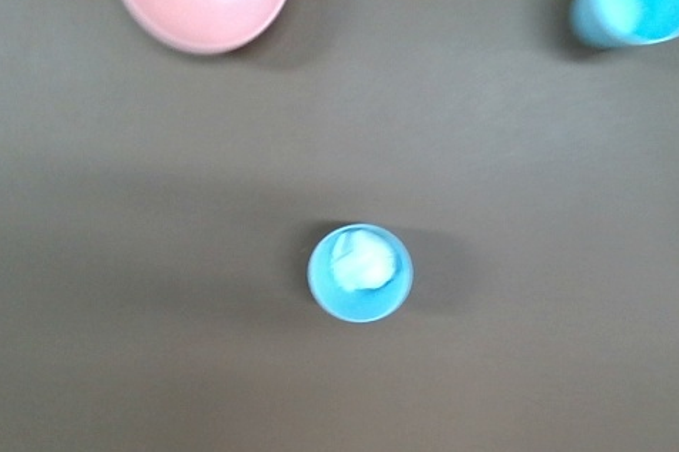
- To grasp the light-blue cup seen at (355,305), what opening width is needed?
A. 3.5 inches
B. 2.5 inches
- A
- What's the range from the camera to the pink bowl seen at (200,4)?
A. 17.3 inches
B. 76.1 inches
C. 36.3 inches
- A
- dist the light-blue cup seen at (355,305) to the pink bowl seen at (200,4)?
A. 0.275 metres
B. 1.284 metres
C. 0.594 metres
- A
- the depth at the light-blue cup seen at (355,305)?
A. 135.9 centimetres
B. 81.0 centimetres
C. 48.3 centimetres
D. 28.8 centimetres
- C
